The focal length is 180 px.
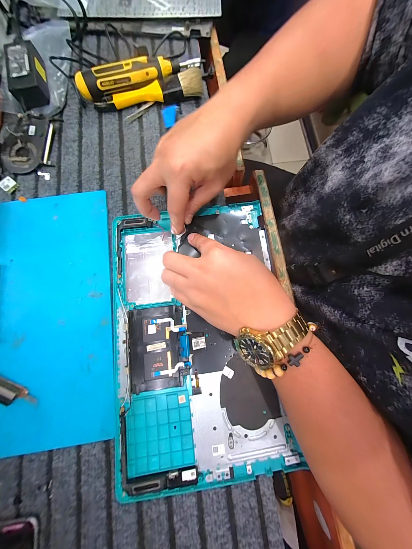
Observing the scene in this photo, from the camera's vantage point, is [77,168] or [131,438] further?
[77,168]

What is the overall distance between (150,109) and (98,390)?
45.7cm

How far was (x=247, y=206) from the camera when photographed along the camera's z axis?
0.29m

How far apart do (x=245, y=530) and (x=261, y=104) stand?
1.615ft

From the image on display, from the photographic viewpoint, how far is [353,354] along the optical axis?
0.19 m

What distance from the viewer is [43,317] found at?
0.25 m

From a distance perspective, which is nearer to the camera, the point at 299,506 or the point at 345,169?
the point at 345,169

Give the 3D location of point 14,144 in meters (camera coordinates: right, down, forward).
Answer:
(-0.316, -0.216, 0.300)

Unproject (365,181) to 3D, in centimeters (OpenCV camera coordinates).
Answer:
(16.2, -9.5, 18.1)

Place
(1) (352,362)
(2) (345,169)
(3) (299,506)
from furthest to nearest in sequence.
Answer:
(3) (299,506) > (2) (345,169) > (1) (352,362)

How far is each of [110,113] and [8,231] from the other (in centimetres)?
26.4

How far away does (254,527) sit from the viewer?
0.726ft

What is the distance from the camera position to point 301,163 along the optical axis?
1.17 metres

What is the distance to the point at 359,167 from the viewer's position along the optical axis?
197mm

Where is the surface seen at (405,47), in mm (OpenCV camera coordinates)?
(202, -230, 177)

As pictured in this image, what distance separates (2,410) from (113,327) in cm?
15.7

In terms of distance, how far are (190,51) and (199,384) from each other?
1.982 ft

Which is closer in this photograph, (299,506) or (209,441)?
(209,441)

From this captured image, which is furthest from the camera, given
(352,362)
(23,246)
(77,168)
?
(77,168)

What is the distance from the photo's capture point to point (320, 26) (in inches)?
7.32

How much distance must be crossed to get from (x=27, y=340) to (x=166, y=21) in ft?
2.06

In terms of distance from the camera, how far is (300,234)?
28.5cm

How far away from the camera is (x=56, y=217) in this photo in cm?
28.4
